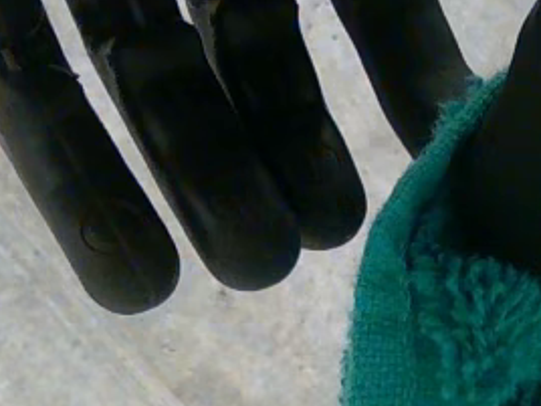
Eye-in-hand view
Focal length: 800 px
**What's the distance from my viewpoint to the point at (489,53)? [centimeters] No need to be exact. Spell it out.**
eighty-seven centimetres

**What's the z-distance of the point at (210,342) from the camera? [centimeters] No need to be exact. Spell it out.**
sixty-seven centimetres

**depth of the point at (142,350)
[centimeters] No need to be exact. Spell it out.**
sixty-five centimetres

**I'd like the distance from the camera to the point at (152,328). [centimeters] No need to be exact. Spell it out.**
sixty-six centimetres

**Estimate the distance from the camera to the point at (172,297). [centimeters] No need to be exact. Spell it out.**
sixty-seven centimetres

**Roughly how far is the point at (210,342) from the point at (332,19) in the actual scene? [centimeters] No need to be exact. Spell it out.**
thirty-four centimetres

**Distance from camera to the point at (332,19) minus distance to the point at (45,348): what is it? [centimeters] No need to be exact. Spell it out.**
seventeen centimetres

**need distance the point at (172,297) to the point at (489,53)
[centimeters] No need to be exact. Spell it out.**
forty-five centimetres

